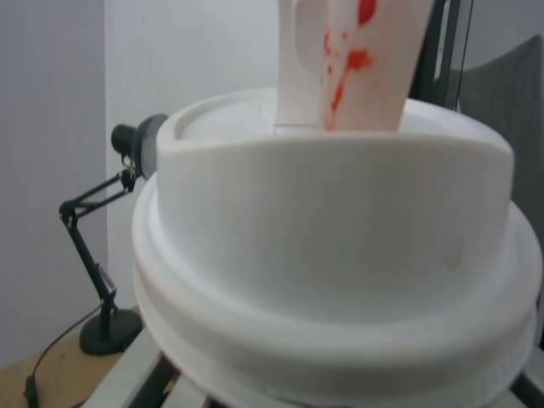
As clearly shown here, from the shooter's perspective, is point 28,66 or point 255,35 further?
point 28,66

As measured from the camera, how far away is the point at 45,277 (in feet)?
3.243

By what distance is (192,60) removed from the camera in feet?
2.469

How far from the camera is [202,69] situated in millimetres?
736

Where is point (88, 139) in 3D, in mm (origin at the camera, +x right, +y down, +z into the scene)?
(-669, -177, 1006)

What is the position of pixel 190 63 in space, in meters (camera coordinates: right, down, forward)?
(-0.224, -0.290, 0.758)

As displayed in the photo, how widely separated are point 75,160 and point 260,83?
77.6cm

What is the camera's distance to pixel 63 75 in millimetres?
891

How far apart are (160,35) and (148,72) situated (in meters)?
0.103

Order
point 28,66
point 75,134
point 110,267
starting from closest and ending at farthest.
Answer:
point 28,66, point 75,134, point 110,267

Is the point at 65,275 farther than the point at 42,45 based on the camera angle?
Yes

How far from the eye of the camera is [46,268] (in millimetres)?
999

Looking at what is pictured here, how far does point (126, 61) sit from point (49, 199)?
45.2cm

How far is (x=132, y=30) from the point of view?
2.909 feet

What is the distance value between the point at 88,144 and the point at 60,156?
9.3 centimetres

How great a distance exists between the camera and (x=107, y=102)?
1.017 meters

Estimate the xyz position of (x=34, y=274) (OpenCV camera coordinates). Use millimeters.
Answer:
(-842, 189, 977)

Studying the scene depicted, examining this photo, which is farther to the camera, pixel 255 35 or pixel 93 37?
pixel 93 37

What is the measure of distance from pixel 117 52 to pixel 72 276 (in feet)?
2.140

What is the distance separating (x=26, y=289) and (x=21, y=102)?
0.490 meters

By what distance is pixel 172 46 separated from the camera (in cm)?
79.1

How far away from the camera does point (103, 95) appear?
1.000m

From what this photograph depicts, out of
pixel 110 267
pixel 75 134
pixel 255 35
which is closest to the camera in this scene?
pixel 255 35
